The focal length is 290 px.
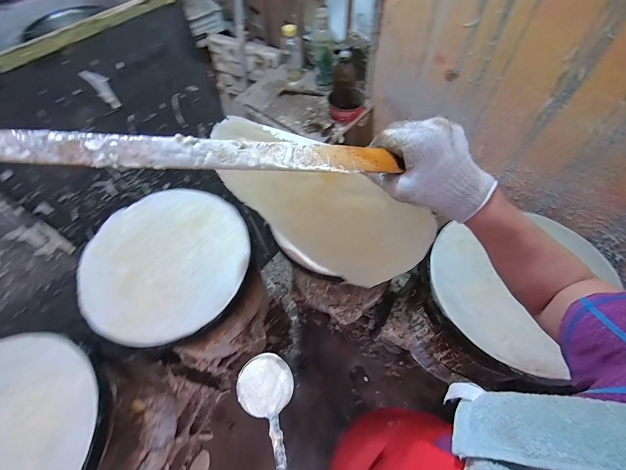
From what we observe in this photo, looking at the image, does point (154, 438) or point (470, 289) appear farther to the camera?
point (154, 438)

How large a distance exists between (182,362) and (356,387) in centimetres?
81.7

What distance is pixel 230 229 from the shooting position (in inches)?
28.26

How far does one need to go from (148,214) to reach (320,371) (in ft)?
3.56

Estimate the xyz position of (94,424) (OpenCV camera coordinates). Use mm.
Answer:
(-409, 355, 546)

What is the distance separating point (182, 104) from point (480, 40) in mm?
824

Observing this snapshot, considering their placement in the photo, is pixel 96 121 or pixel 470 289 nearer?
pixel 470 289

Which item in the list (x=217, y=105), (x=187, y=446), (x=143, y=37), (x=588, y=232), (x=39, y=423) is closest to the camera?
(x=39, y=423)

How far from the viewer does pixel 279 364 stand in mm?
541

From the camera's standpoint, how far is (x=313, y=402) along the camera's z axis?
132.9 cm

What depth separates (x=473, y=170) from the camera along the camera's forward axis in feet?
1.02

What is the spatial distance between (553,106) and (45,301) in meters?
1.38

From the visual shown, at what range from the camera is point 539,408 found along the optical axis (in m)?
0.22

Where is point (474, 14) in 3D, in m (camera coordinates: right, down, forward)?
(0.368, -0.502, 0.662)

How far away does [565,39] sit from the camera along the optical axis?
58.0 centimetres

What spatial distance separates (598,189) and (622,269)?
0.26m

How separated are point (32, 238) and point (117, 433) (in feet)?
1.63

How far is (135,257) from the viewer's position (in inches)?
26.67

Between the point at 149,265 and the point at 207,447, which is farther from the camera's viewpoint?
the point at 207,447

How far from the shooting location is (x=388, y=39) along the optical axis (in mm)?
853

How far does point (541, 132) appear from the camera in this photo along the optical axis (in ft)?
2.37

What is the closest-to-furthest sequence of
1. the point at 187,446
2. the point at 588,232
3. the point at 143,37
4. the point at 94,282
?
the point at 94,282 < the point at 143,37 < the point at 588,232 < the point at 187,446

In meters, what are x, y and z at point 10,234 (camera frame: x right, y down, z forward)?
(-0.687, 0.000, 0.660)
